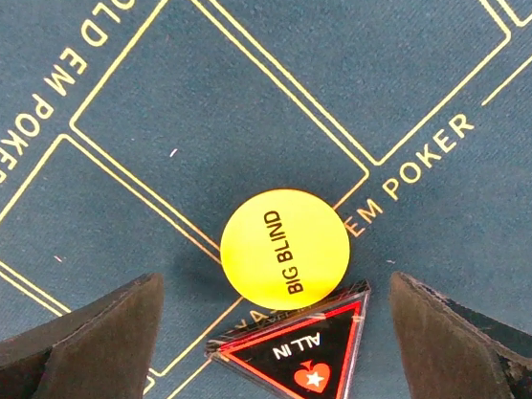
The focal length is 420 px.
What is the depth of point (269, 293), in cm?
16.0
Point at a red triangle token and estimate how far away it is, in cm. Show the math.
Location: (295, 350)
Edges: (231, 331), (355, 357)
Apparent size = √((355 - 231)² + (357 - 331)²) = 127 px
Real size ≈ 5.2 cm
Depth = focal length × real size / apparent size = 420 × 5.2 / 127 = 17.2 cm
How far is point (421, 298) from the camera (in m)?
0.119
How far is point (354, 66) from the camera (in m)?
0.137
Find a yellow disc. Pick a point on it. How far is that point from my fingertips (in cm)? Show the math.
Where the fingertips would meet: at (273, 306), depth ≈ 14.8 cm
Yellow disc: at (286, 238), depth ≈ 15.3 cm
Ahead = object depth - fingertip depth = 15.3 - 14.8 = 0.5 cm
Right of the fingertips ≈ 0.5 cm
Down from the fingertips ≈ -2.4 cm
Total distance = √(ahead² + right² + down²) = √(0.5² + 0.5² + (-2.4)²) = 2.5 cm
